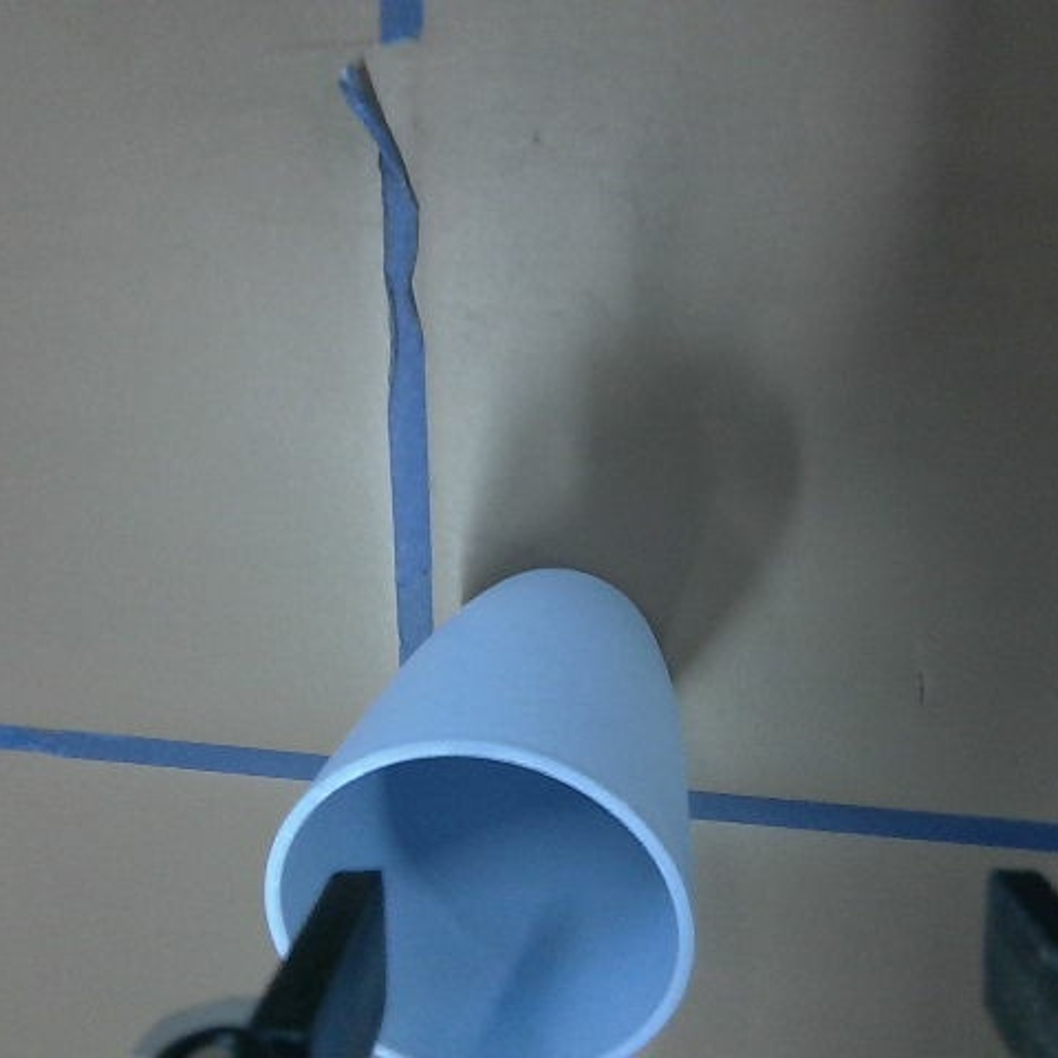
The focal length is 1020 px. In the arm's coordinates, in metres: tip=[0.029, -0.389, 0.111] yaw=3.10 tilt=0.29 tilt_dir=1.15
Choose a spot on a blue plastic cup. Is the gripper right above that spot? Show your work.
Blue plastic cup: pixel (508, 783)
Spot straight below the gripper: (681, 834)
Error right in the picture ≈ -0.044 m
Error up in the picture ≈ -0.039 m (as if seen from straight overhead; perspective puts the point's pixel above the landing spot)
Picture right, in the arm's axes = (cos(yaw), sin(yaw)) = (cos(3.10), sin(3.10)) = (-0.999, 0.042)
Picture up, in the arm's axes = (-sin(yaw), cos(yaw)) = (-0.042, -0.999)
Move = error right · picture right + error up · picture up = -0.044 · (-0.999, 0.042) + (-0.039) · (-0.042, -0.999) = (0.046, 0.037) m
Target = tip + move = (0.029, -0.389) + (0.046, 0.037) = (0.075, -0.352) m
Length of the move = √(0.046² + 0.037²) = 0.059 m
Lined up (within 0.02 m)? 0.059 ≥ 0.02, so no
